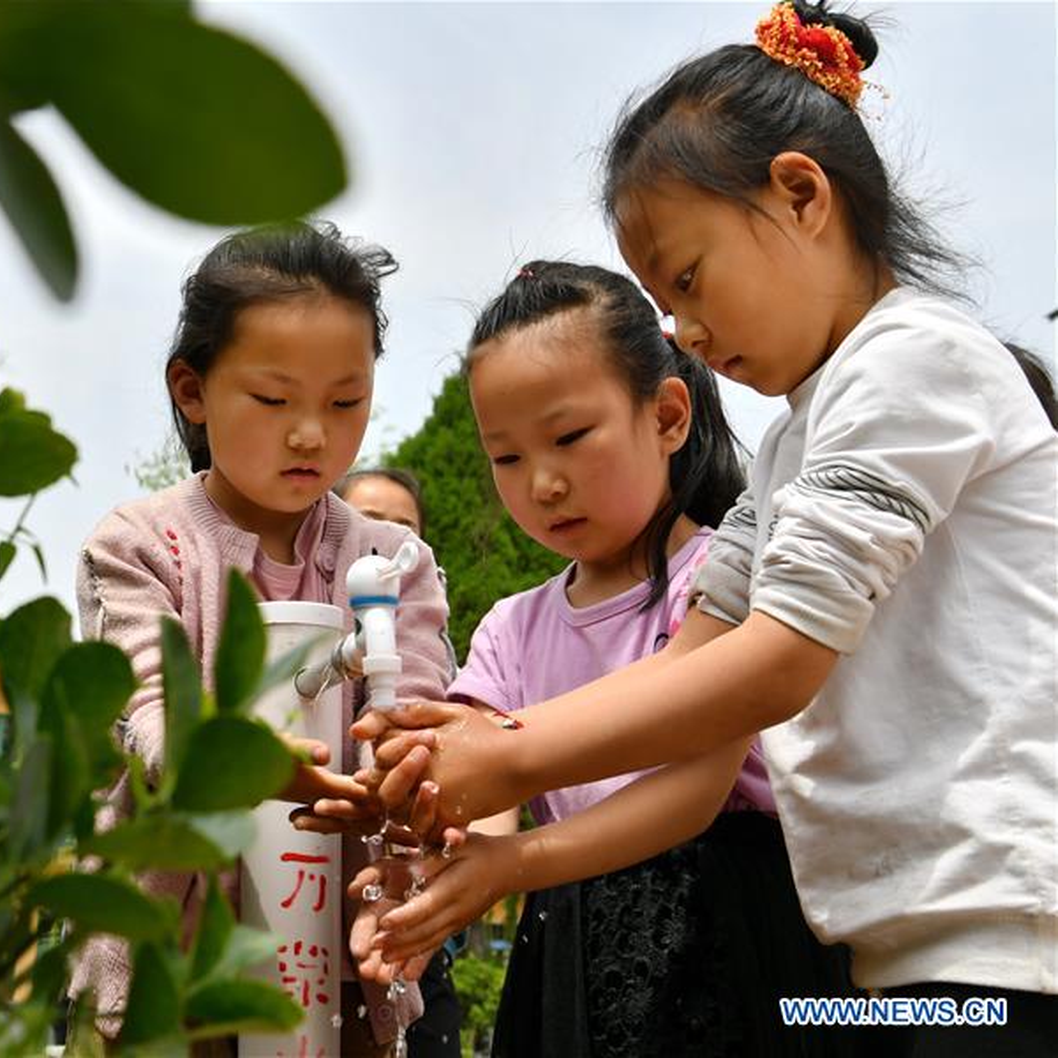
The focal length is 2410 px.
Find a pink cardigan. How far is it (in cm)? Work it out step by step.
Location: (193, 591)
Endpoints: (113, 1030), (198, 475)
Size in the image = √((198 - 113)² + (1030 - 475)²) = 561 px
Physical size ≈ 37.0 cm
Distance from the camera = focal length · physical size / size in the image = 2410 · 37.0 / 561 = 158.9 cm
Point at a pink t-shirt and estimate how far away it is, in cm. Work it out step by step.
Location: (579, 656)
Endpoints: (480, 625), (759, 741)
Size in the image = √((759 - 480)² + (741 - 625)²) = 302 px
Physical size ≈ 21.6 cm
Distance from the camera = focal length · physical size / size in the image = 2410 · 21.6 / 302 = 172.4 cm
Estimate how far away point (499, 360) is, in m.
1.73
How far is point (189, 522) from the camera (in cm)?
162.5
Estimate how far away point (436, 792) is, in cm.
137.0
